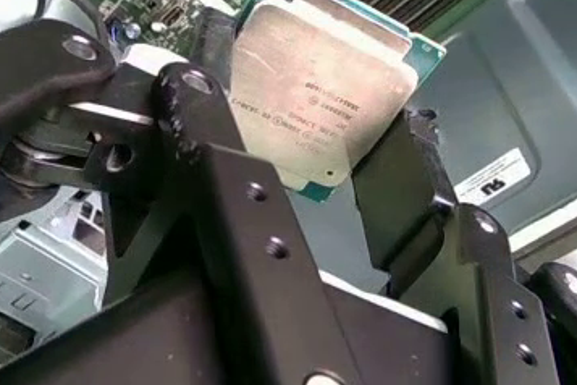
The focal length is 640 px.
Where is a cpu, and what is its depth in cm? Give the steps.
Location: (324, 91)
Edge pixels: (232, 41), (387, 129)
Size in the image = √((387 - 232)² + (129 - 41)²) = 178 px
Physical size ≈ 4.3 cm
Depth = focal length × physical size / size in the image = 640 × 4.3 / 178 = 15.5 cm
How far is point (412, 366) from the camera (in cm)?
8.3
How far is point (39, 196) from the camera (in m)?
0.10
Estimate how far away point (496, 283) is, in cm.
9.8
